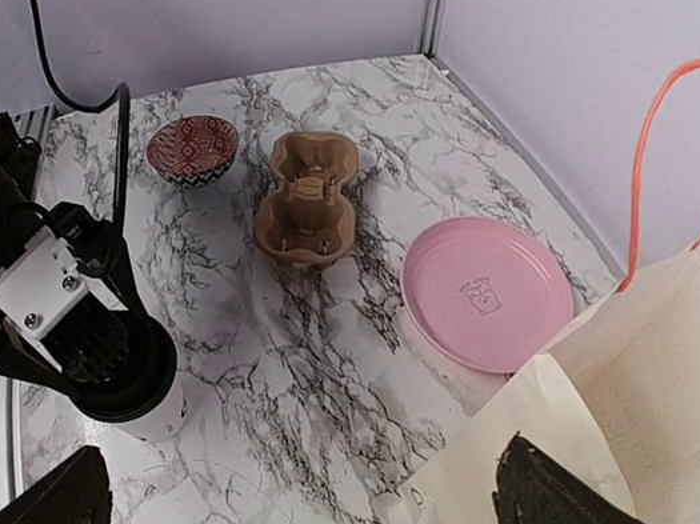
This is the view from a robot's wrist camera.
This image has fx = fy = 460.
Question: Find the brown cup carrier. Give the pixel, then the depth in m.
Answer: (308,195), 0.51 metres

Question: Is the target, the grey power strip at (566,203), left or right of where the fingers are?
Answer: not in the image

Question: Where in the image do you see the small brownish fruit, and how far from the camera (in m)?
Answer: not in the image

